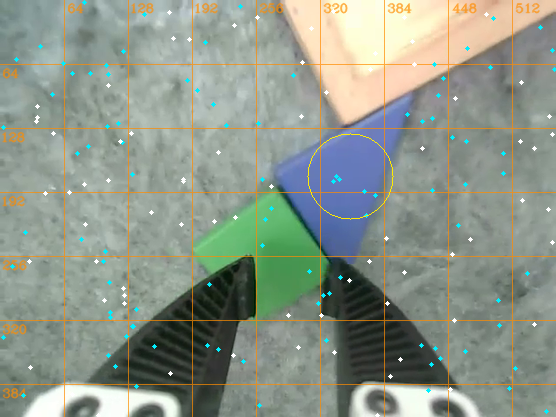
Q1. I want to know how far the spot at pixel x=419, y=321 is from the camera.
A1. approx. 154 mm

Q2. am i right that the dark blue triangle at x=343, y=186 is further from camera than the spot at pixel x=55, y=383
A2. no

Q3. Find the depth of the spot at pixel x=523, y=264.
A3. approx. 150 mm

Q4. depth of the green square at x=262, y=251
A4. approx. 133 mm

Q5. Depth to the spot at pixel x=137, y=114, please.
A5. approx. 126 mm

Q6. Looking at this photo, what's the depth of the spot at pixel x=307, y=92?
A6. approx. 127 mm

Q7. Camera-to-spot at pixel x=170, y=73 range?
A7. approx. 123 mm

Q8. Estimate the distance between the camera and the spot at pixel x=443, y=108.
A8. approx. 131 mm

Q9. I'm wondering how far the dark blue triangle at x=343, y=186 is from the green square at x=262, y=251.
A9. approx. 35 mm

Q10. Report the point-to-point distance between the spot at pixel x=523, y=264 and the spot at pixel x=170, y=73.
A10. approx. 144 mm

